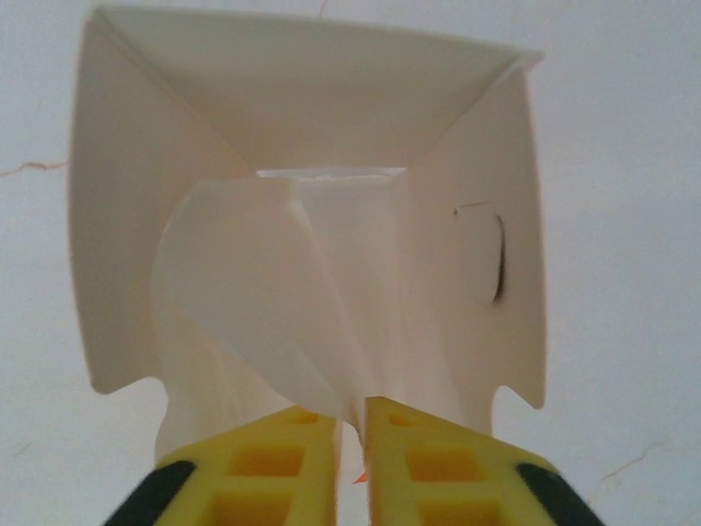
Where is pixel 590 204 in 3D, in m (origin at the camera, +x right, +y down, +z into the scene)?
(0.114, -0.028, 0.200)

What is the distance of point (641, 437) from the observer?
210mm

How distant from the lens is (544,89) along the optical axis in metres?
0.194

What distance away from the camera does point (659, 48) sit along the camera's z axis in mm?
204

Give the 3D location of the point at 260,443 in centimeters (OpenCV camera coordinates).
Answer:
(-1.5, 3.0, 7.0)

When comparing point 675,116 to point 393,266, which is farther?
point 675,116

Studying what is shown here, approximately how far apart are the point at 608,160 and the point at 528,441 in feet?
0.449

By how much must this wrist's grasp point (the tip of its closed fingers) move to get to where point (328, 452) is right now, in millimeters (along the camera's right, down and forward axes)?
(-5, -4, -27)

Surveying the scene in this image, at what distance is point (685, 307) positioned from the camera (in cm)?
21.2

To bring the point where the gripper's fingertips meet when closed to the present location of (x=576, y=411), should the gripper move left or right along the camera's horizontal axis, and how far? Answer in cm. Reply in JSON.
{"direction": "right", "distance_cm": 10.7}

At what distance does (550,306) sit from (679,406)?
91mm

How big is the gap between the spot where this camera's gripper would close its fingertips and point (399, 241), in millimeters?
100

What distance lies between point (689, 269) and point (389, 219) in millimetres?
156

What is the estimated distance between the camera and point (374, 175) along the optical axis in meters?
0.180

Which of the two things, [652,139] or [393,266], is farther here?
[652,139]

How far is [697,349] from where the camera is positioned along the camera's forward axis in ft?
0.702

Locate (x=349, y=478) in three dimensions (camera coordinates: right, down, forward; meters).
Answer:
(0.001, 0.092, 0.183)

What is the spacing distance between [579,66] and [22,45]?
230mm

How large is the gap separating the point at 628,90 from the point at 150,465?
268 mm

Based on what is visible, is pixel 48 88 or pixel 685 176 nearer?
pixel 48 88

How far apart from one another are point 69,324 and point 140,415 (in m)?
0.044

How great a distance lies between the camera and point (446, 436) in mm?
72

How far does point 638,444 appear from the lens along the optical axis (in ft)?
0.688

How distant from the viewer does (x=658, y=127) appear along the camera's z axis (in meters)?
0.205

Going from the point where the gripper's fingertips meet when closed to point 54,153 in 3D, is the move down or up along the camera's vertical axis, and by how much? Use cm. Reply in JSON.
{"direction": "up", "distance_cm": 7.5}
